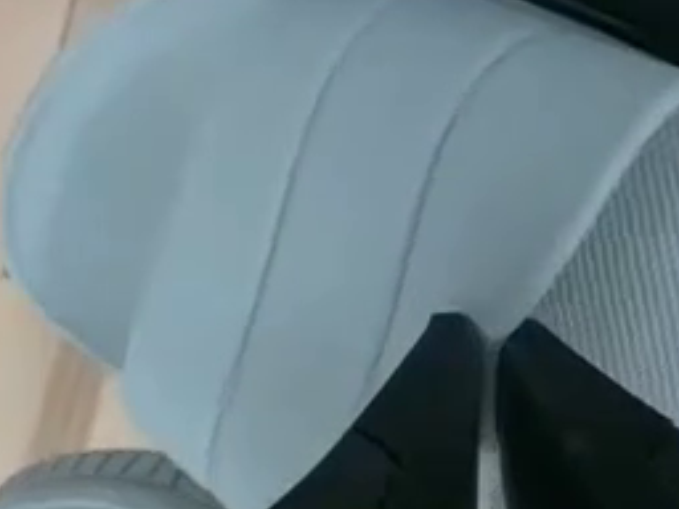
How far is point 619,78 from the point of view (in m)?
0.116

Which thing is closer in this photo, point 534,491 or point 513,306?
point 534,491

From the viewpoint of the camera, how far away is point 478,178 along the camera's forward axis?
118 mm

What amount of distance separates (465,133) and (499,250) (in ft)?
0.060

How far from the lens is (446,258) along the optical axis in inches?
4.69

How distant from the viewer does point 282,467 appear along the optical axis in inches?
5.39

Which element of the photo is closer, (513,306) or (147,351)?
(513,306)

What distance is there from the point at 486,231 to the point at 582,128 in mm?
19

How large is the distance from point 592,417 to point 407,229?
0.052 m

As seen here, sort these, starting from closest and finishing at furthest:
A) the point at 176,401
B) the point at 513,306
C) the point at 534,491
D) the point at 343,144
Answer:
the point at 534,491 < the point at 513,306 < the point at 343,144 < the point at 176,401

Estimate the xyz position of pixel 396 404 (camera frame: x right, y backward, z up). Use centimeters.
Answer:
(0.5, -8.1, -1.4)

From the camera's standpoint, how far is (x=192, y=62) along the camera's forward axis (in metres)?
0.160

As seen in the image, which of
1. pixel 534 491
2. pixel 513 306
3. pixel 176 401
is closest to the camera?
pixel 534 491

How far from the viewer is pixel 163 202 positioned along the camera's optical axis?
6.38 inches

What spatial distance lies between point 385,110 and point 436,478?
73mm

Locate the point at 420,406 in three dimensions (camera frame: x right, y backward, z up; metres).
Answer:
(0.008, -0.079, -0.014)

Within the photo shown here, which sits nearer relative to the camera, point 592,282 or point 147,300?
point 592,282

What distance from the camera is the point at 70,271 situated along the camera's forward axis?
0.181 metres

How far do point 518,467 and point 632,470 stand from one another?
0.025 metres

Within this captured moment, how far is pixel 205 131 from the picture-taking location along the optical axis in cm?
15.2

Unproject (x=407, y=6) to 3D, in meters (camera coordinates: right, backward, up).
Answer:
(0.011, -0.137, 0.040)

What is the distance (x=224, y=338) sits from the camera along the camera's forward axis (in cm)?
14.6

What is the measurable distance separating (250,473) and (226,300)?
0.028 m
